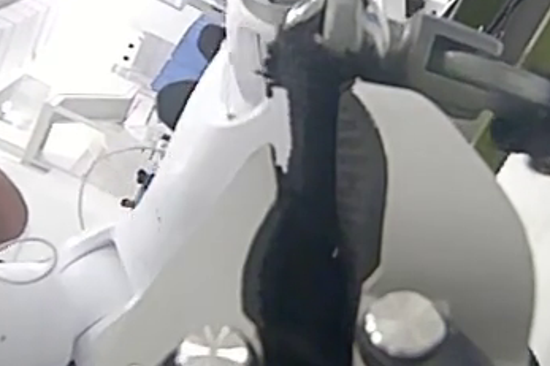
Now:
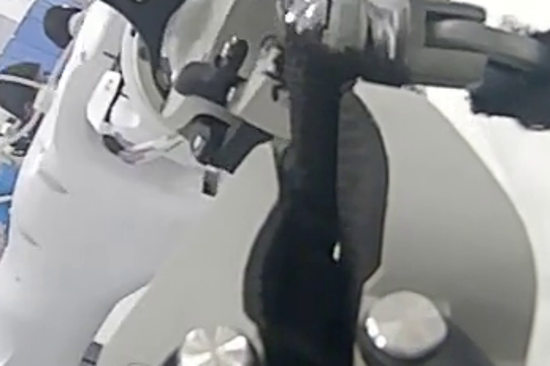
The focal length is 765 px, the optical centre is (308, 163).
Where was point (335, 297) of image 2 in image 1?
moved
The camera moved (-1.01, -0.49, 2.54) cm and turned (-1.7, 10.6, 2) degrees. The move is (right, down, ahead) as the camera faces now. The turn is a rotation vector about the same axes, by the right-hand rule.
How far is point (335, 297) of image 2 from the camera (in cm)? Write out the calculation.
In image 1: it moved, so can't triangulate
Depth ≈ 12.7 cm
